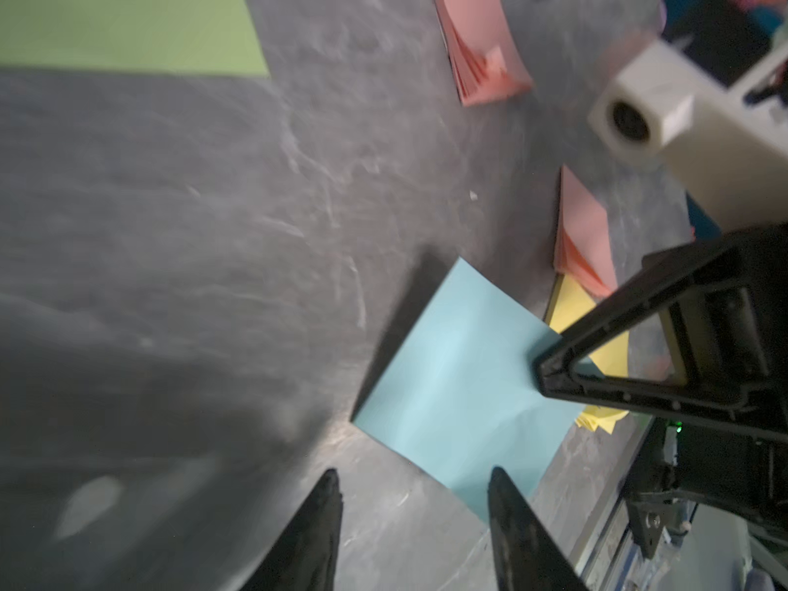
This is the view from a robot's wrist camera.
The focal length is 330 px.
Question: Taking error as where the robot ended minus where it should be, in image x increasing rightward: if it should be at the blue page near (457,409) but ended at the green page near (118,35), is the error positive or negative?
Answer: Negative

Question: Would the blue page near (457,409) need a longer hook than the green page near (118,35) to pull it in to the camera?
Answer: Yes

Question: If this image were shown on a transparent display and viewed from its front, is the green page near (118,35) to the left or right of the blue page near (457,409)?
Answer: Left

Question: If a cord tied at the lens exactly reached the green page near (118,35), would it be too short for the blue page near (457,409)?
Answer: Yes

